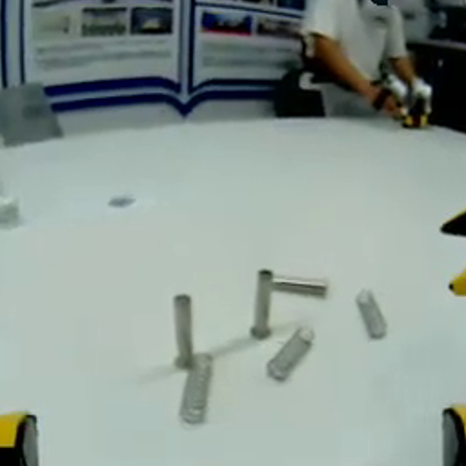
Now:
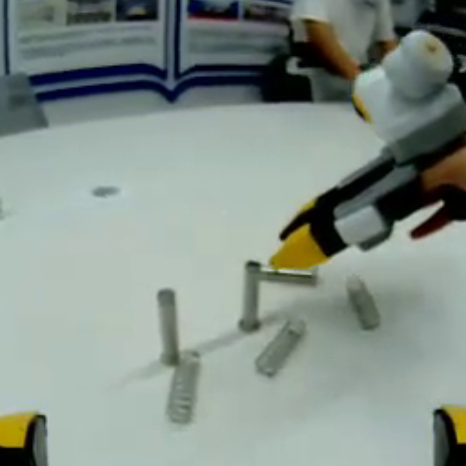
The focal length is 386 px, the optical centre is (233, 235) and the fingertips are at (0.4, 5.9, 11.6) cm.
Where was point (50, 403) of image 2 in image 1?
[54, 404]
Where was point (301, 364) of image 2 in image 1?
[311, 370]
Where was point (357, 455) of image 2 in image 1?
[365, 457]
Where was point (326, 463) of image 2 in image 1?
[335, 463]
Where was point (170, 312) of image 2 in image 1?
[185, 316]
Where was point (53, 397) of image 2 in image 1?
[61, 399]
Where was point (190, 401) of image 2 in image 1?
[203, 403]
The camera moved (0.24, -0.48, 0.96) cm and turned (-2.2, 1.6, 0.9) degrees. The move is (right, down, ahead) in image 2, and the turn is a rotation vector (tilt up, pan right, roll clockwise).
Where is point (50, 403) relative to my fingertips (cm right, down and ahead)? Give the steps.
Match in image 1: (54, 404)
Lens distortion: too large to triangulate
Depth ≈ 21.7 cm
Right of the camera ≈ -12.1 cm
Down from the camera ≈ 11.1 cm
From the fingertips = (right, down, depth) − fingertips = (-12.1, 11.1, 21.7) − (0.4, 5.9, 11.6) = (-12.5, 5.2, 10.1) cm
Between the fingers? no
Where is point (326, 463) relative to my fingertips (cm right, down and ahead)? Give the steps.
Match in image 1: (335, 463)
Lens distortion: too large to triangulate
Depth ≈ 18.9 cm
Right of the camera ≈ 5.3 cm
Down from the camera ≈ 13.1 cm
From the fingertips = (right, down, depth) − fingertips = (5.3, 13.1, 18.9) − (0.4, 5.9, 11.6) = (4.9, 7.2, 7.3) cm
Between the fingers? no
